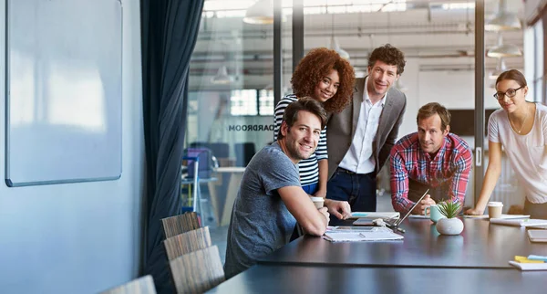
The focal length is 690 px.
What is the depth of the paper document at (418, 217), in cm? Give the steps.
Edges: (408, 216), (429, 217)
True size ≈ 11.3 cm
Size in the image = √((429 - 408)² + (217 - 216)²) = 21 px
Distance from the camera = focal length · true size / size in the image = 690 · 11.3 / 21 = 371.3 cm
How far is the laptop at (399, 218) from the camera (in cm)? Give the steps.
Edges: (352, 215), (429, 190)
True size ≈ 38.3 cm
Size in the image = √((429 - 352)² + (215 - 190)²) = 81 px
Distance from the camera = focal length · true size / size in the image = 690 · 38.3 / 81 = 326.3 cm
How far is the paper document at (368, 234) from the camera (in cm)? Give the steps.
Edges: (323, 236), (403, 236)
True size ≈ 32.4 cm
Size in the image = 403 - 323 = 80 px
Distance from the camera = focal length · true size / size in the image = 690 · 32.4 / 80 = 279.4 cm
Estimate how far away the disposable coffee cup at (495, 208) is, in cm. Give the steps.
Edges: (495, 201), (495, 218)
True size ≈ 8.5 cm
Size in the image = 218 - 201 = 17 px
Distance from the camera = focal length · true size / size in the image = 690 · 8.5 / 17 = 345.0 cm
